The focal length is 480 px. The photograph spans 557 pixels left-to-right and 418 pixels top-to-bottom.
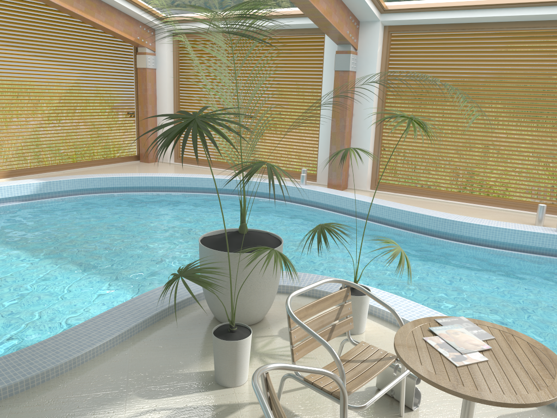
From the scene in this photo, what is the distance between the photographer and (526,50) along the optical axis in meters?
7.82

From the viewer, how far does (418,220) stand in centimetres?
734

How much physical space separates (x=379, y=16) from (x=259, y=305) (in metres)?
6.58

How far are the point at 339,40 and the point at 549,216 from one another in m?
4.52

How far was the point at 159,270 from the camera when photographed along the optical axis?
551cm

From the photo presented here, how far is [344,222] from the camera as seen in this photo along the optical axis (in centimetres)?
792

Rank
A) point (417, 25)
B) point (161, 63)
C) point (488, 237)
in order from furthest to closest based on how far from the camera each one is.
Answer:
1. point (161, 63)
2. point (417, 25)
3. point (488, 237)

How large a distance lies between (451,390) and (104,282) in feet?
13.6

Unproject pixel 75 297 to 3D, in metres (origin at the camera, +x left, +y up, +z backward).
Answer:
(1.99, -0.87, -4.73)

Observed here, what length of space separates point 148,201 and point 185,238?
238 cm

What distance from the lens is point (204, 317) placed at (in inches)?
152

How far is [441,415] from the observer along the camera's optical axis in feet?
9.15

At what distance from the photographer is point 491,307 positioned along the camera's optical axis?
192 inches

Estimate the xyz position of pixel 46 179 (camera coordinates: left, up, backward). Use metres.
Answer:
(4.20, 0.54, -8.74)

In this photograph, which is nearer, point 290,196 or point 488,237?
point 488,237

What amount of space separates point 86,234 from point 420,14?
6.39 m

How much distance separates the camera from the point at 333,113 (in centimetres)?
893

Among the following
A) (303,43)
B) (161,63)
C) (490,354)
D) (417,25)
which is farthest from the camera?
(161,63)

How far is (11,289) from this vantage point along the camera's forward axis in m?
4.86

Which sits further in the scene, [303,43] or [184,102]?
[184,102]

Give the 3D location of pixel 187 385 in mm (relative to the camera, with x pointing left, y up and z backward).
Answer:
(559, -1089, -2977)

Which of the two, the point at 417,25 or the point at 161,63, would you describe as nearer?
the point at 417,25

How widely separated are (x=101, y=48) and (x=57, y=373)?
9.45m
